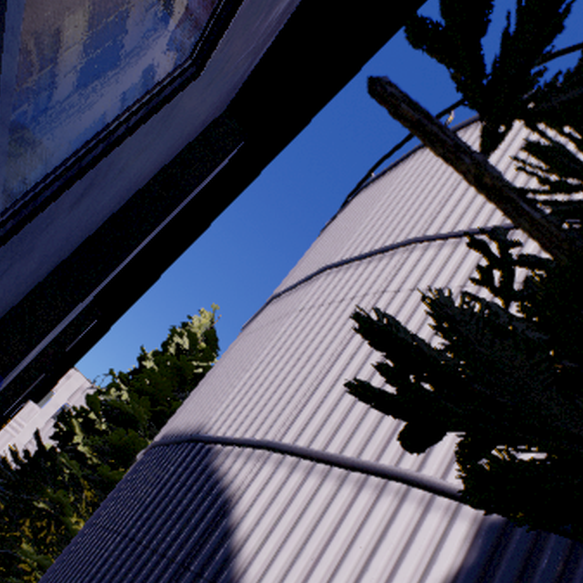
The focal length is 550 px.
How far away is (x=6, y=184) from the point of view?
3487 mm

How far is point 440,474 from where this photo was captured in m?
3.99

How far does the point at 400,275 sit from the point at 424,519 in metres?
3.17

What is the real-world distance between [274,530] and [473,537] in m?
1.51

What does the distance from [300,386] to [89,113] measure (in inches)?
126

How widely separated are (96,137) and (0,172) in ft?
5.18

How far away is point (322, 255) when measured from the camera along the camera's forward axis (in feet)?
29.4

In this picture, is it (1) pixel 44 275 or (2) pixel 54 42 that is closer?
(2) pixel 54 42

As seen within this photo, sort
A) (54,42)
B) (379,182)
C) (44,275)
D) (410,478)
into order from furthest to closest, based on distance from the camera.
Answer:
(379,182)
(44,275)
(410,478)
(54,42)

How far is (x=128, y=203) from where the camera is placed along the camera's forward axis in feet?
24.0

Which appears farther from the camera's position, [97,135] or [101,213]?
[101,213]

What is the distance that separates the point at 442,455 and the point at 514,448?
10.3 feet

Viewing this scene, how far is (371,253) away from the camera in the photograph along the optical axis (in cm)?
733

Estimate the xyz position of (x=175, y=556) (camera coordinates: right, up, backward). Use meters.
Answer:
(-1.03, -2.37, -4.54)

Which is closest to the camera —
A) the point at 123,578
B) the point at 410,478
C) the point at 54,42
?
the point at 54,42

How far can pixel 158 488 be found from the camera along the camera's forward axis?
578 centimetres

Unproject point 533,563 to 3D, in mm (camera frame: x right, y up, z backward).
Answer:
(1450, -1650, -3298)

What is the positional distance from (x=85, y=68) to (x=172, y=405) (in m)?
18.1

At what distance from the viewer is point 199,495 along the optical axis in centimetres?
513

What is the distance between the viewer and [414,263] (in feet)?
21.2

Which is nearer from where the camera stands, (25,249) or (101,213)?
(25,249)

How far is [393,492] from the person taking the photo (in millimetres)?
4009

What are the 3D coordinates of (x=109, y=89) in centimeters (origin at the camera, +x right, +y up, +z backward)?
(-124, 133, -388)
